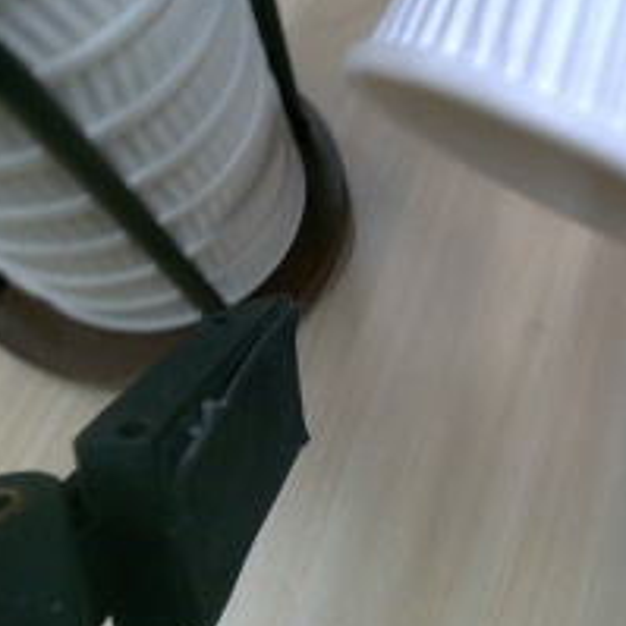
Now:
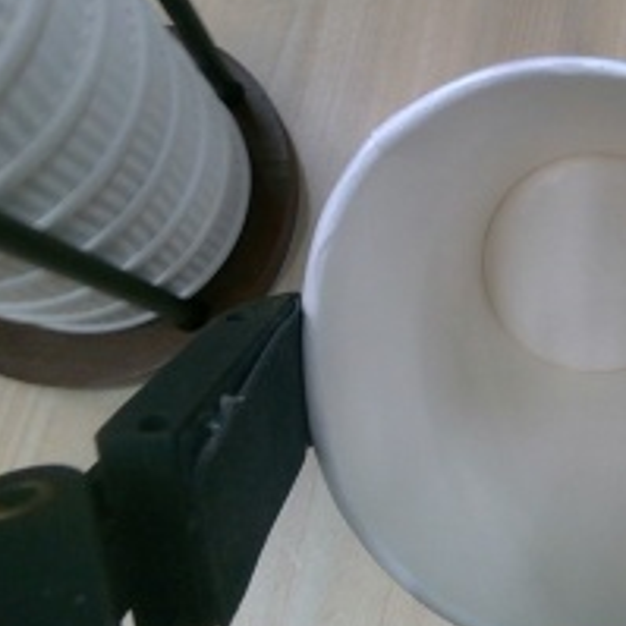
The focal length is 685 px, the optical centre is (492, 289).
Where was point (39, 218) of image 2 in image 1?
[127, 177]
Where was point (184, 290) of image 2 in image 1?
[228, 296]
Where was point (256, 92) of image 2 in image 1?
[319, 128]
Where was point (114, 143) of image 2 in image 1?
[205, 122]
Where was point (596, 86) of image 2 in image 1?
moved
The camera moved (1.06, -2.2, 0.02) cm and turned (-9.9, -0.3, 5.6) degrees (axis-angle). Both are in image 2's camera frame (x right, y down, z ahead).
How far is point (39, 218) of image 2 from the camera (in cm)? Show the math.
Same point in image 1: (127, 177)
Lens distortion: small
Without the rotation = (127, 177) rotated by (9.9, 0.3, -5.6) degrees = (102, 90)
Parallax in y = 90 - 218 = -128 px
Pixels from centre = 90 - 289 = -199 px
Depth = (focal length * move down - pixels from centre * move ahead) / parallax = (685 * (-2.2) - (-199) * 0.02) / (-128) = (-1507 - (-3.98)) / (-128) = -1503.02 / (-128) = 11.7 cm
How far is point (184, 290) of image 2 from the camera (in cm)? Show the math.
Same point in image 1: (228, 296)
Lens distortion: small
Without the rotation = (228, 296) rotated by (9.9, 0.3, -5.6) degrees = (226, 203)
Parallax in y = 203 - 290 = -87 px
Pixels from centre = 203 - 289 = -86 px
Depth = (focal length * move down - pixels from centre * move ahead) / parallax = (685 * (-2.2) - (-86) * 0.02) / (-87) = (-1507 - (-1.72)) / (-87) = -1505.28 / (-87) = 17.3 cm
